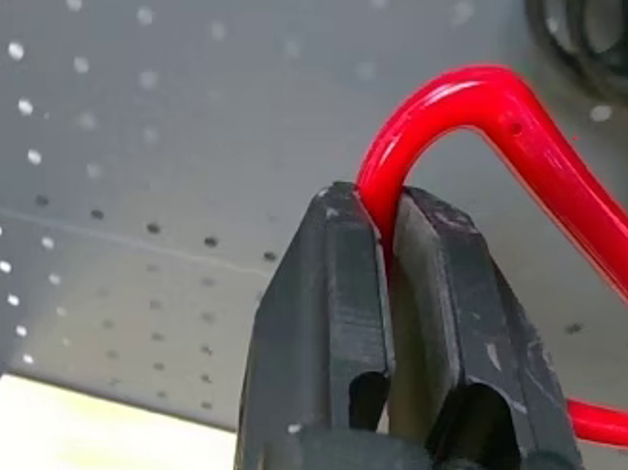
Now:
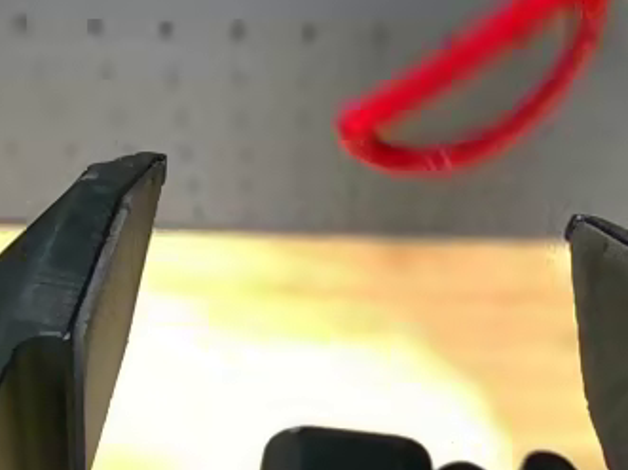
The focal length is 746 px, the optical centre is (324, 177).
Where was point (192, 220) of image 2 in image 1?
hidden
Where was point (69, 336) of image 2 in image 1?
on the gripper
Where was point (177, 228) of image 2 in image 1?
hidden
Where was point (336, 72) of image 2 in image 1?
hidden
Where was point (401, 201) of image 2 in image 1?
hidden
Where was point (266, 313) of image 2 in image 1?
out of view
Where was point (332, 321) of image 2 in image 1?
out of view
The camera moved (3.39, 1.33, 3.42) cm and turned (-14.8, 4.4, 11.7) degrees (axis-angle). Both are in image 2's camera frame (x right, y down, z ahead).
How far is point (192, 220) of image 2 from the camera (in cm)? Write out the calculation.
In image 1: hidden, so can't triangulate
Estimated depth ≈ 34.5 cm
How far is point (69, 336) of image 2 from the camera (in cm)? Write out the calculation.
In image 1: it moves with the camera, so can't triangulate
Estimated depth ≈ 7.7 cm
